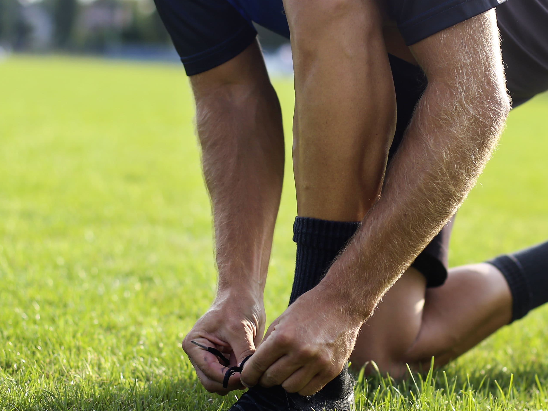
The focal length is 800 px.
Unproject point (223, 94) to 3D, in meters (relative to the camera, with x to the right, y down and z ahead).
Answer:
(-0.12, -0.26, 1.94)

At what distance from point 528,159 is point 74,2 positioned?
49.4 meters

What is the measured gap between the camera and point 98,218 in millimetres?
3769

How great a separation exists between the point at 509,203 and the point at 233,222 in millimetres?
3335

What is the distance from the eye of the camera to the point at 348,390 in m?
1.48

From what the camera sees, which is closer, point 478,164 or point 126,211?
point 478,164

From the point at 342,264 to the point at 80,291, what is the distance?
1.30 meters

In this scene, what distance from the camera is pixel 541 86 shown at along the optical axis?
195 centimetres

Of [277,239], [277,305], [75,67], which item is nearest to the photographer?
[277,305]

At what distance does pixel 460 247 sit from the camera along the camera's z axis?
11.2 ft

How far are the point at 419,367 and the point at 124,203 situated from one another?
260 cm

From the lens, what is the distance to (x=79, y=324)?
2101 millimetres

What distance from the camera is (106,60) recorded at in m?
47.7

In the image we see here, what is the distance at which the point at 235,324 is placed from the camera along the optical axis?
63.2 inches

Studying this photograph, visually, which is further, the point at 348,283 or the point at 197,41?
the point at 197,41

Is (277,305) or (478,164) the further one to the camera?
(277,305)

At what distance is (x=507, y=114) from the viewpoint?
4.59 ft

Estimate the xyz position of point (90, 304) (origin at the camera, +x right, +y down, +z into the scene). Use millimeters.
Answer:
(-513, 283, 2304)

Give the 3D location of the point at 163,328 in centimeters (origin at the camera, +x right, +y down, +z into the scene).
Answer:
(-29, 32, 212)

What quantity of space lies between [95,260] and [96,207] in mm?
1118

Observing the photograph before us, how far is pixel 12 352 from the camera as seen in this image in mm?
1826

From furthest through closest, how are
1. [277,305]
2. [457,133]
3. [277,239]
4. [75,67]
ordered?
[75,67]
[277,239]
[277,305]
[457,133]

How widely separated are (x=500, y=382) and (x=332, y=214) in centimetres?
67
